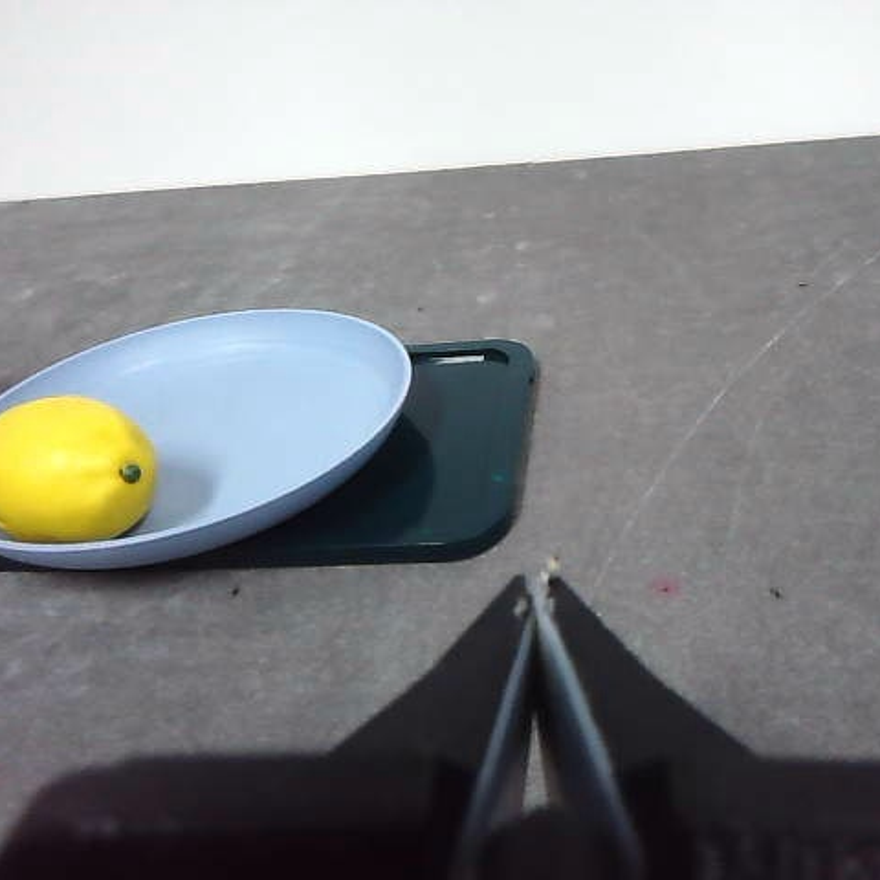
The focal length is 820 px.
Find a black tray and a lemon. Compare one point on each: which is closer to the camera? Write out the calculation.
Black tray: at (457, 457), depth ≈ 36.2 cm
Lemon: at (57, 470), depth ≈ 29.3 cm
Comparison: 29.3 < 36.2
Answer: lemon
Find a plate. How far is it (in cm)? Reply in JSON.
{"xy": [281, 402], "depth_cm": 40.4}
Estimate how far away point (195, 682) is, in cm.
27.6
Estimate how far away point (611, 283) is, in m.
0.51
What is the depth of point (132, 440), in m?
0.31
